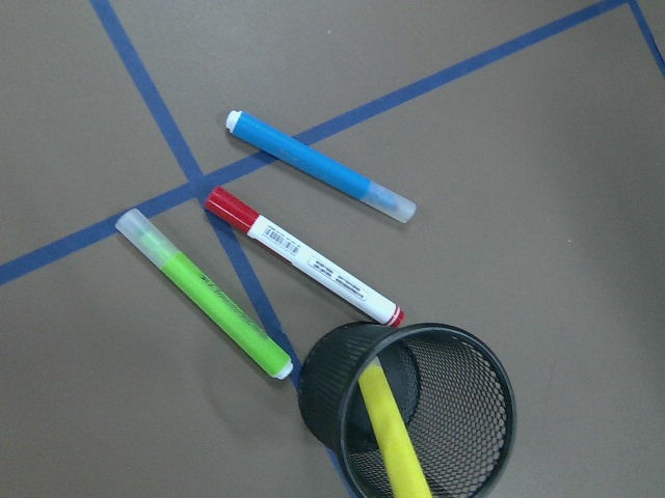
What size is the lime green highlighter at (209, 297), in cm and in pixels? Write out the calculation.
True size: about 13.1 cm
Edges: (123, 215), (288, 374)
Size in pixels = sqrt((288 - 123)^2 + (374 - 215)^2) = 229 px
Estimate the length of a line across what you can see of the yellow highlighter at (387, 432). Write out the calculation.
True size: about 1.6 cm
Edges: (376, 437), (405, 426)
Size in pixels = sqrt((405 - 376)^2 + (437 - 426)^2) = 31 px
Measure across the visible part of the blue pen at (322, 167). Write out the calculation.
True size: about 13.2 cm
Edges: (227, 117), (412, 214)
Size in pixels = sqrt((412 - 227)^2 + (214 - 117)^2) = 209 px
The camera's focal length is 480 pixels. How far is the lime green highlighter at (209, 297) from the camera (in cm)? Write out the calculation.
Depth = focal length * true size / size in pixels = 480 * 13.1 / 229 = 27.5 cm
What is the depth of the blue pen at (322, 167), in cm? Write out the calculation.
Depth = focal length * true size / size in pixels = 480 * 13.2 / 209 = 30.3 cm
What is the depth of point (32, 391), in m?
0.259
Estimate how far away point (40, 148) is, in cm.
27.2
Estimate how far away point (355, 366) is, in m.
0.225
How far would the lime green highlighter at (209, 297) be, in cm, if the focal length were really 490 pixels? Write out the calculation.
Depth = focal length * true size / size in pixels = 490 * 13.1 / 229 = 28.0 cm
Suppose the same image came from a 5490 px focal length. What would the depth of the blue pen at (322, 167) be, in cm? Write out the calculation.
Depth = focal length * true size / size in pixels = 5490 * 13.2 / 209 = 346.7 cm
